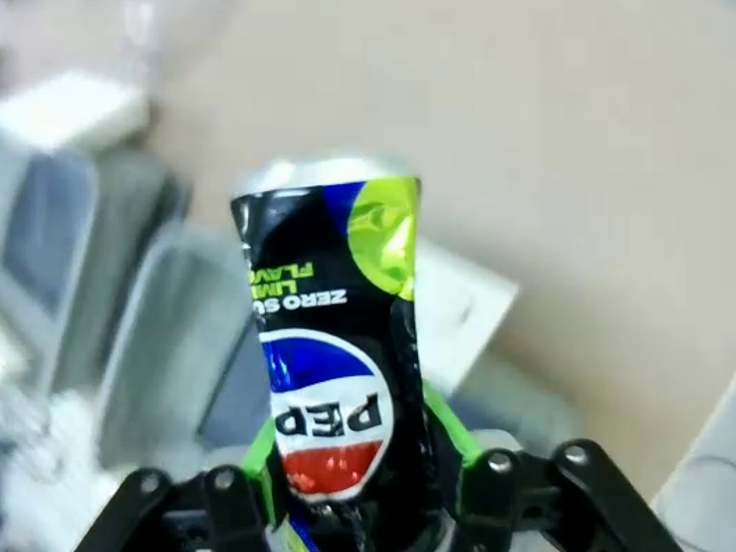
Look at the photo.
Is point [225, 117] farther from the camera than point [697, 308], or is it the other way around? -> point [225, 117]
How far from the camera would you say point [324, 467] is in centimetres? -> 11.8
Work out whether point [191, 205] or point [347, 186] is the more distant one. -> point [191, 205]
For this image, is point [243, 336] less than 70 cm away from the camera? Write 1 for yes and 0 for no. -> 1
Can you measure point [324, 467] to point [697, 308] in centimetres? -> 29.3
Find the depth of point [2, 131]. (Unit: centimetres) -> 35.4
